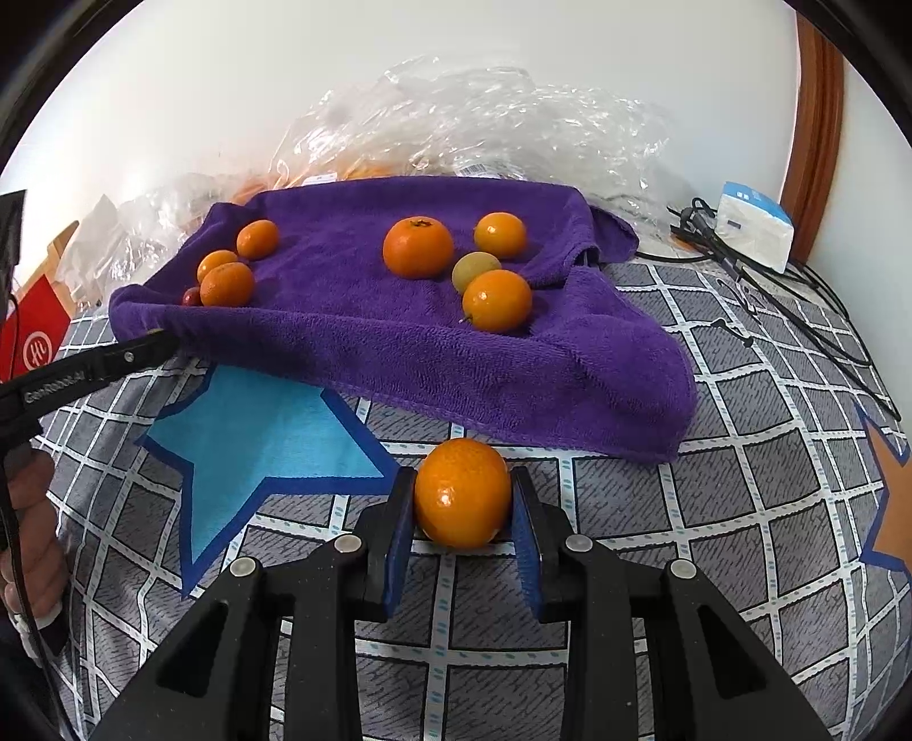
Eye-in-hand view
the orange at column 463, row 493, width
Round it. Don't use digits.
Three centimetres
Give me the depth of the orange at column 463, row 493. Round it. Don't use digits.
Ten centimetres
